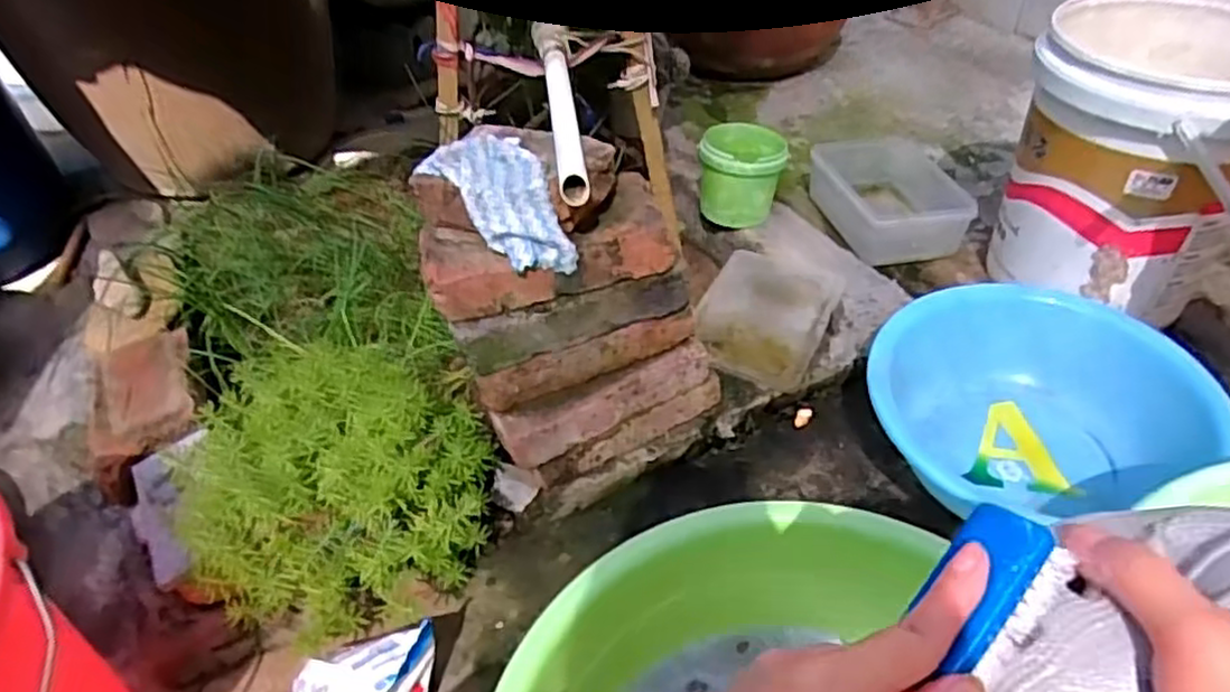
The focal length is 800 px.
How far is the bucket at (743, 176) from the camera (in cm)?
118.6
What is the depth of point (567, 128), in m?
0.76
